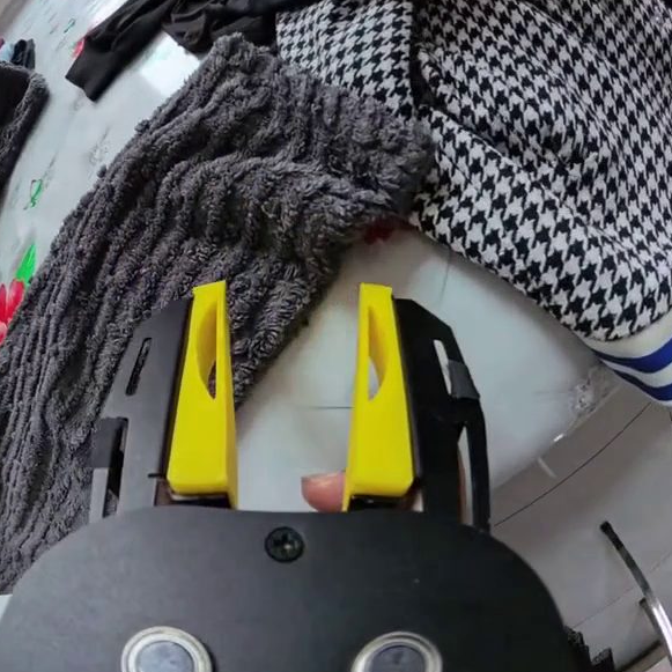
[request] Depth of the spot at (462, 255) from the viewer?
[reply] The depth is 176 mm.
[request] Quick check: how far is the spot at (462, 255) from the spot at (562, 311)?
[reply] Around 63 mm, point to point.
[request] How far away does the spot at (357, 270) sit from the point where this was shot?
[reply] Maybe 198 mm.
